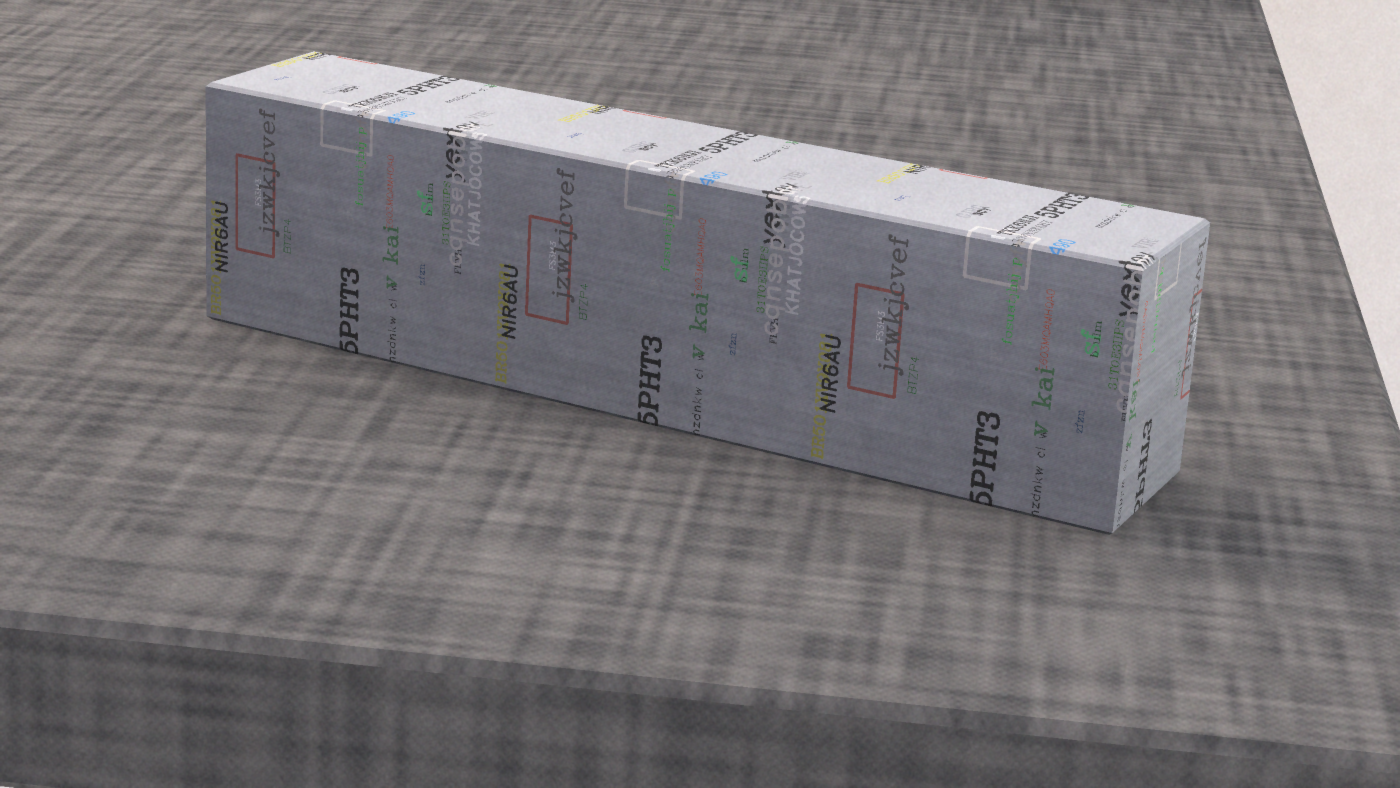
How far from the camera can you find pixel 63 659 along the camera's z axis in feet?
1.390

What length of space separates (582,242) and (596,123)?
0.095ft

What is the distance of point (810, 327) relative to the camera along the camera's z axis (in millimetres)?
492

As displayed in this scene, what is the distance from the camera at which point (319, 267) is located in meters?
0.539

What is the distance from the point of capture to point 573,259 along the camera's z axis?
1.678ft

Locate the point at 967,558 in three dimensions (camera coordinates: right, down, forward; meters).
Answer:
(0.044, 0.027, 0.464)

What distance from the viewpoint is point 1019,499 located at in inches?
18.99

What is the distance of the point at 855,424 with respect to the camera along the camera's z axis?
493mm

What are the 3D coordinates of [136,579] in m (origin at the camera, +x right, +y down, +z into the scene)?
(-0.087, 0.029, 0.438)

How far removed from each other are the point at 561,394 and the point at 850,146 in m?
0.209

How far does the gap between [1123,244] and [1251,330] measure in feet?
0.409

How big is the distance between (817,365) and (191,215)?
0.615 ft

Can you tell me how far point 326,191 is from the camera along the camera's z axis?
53.3 centimetres

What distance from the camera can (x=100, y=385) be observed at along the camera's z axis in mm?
518

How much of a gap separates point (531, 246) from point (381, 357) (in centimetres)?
4.3

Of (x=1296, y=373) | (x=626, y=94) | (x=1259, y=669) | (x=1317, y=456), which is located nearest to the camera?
(x=1259, y=669)

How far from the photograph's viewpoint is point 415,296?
530mm

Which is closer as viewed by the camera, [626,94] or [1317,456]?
[1317,456]

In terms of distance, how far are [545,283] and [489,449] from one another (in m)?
0.036

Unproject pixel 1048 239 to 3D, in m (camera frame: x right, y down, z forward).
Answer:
(0.058, -0.026, 0.471)

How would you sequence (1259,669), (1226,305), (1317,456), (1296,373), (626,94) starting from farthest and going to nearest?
(626,94) → (1226,305) → (1296,373) → (1317,456) → (1259,669)

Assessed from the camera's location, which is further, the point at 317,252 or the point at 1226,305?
the point at 1226,305
